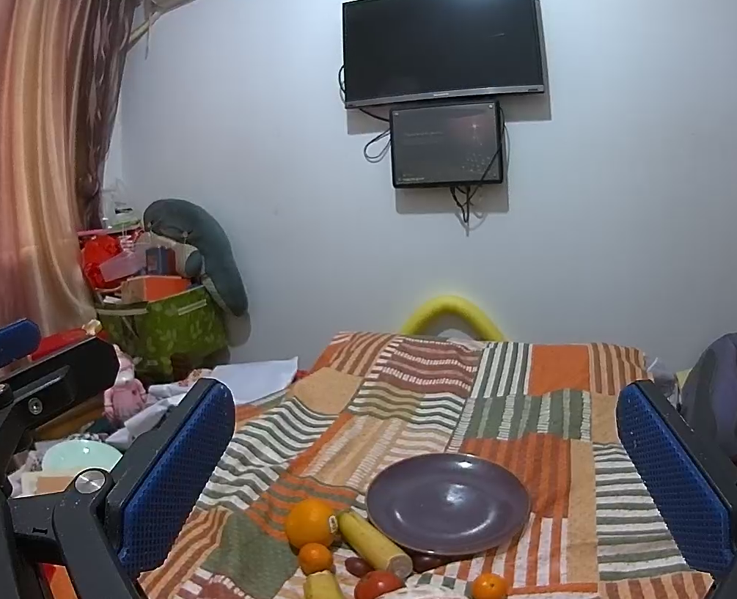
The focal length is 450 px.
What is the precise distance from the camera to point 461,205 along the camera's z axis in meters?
1.59

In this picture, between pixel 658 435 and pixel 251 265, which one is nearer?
pixel 658 435

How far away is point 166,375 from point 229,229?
27.32 inches

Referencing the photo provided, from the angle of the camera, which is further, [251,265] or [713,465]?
[251,265]

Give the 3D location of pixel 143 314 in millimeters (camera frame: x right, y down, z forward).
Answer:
(-884, 72, 1624)

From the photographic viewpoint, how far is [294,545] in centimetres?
44.9

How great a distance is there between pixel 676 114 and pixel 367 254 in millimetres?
1293

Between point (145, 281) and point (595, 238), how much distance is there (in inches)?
65.85

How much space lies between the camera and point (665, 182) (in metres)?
1.31

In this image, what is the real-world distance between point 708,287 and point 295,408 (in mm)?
1504

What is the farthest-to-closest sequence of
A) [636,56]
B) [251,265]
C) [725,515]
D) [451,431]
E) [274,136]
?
[251,265], [274,136], [636,56], [451,431], [725,515]

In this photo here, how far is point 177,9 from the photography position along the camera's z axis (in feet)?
5.99

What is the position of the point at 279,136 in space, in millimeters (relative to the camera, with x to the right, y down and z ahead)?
(-379, -661, 1768)

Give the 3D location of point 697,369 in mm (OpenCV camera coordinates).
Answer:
(1164, 284, 1303)

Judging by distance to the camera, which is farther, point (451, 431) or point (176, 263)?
point (176, 263)

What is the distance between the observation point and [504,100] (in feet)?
4.74

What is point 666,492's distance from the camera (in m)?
0.08

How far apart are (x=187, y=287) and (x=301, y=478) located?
1.44 metres

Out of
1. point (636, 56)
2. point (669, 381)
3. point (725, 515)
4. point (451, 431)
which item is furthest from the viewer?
point (636, 56)

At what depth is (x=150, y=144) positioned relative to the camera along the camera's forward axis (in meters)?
2.01

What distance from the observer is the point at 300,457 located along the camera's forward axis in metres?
0.62

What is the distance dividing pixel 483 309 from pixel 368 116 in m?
0.85

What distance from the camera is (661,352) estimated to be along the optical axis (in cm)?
145.2
